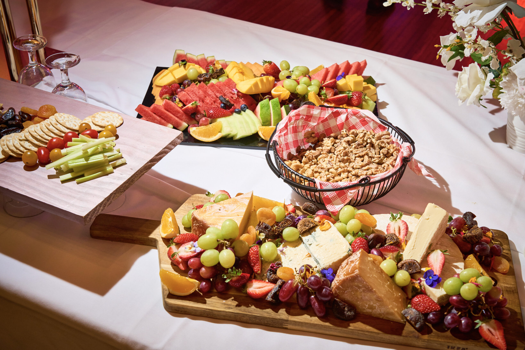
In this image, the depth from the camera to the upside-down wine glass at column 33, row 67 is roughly 42.4 inches.
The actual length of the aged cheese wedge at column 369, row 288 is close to 4.3 inches.
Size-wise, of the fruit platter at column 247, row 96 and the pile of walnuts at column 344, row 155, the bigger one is the fruit platter.
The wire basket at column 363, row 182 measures 8.1 inches across.
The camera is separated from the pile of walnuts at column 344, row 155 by 36.3 inches.
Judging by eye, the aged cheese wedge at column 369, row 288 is 28.3 inches from the camera.
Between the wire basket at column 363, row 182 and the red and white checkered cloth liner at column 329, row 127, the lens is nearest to the wire basket.
